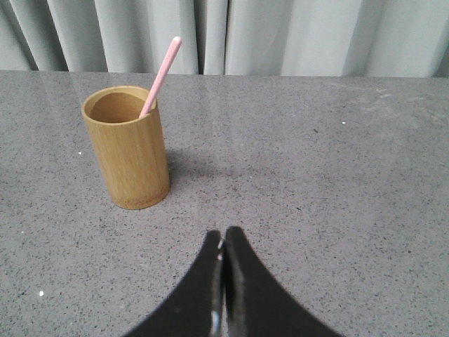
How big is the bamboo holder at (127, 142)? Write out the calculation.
Physical span ≈ 14.7 cm
Edges: (112, 87), (152, 204)
Apparent span = √((152 − 112)² + (204 − 87)²) = 124 px
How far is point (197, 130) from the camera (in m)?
0.557
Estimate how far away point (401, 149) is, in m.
0.513
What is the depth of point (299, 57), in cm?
70.6
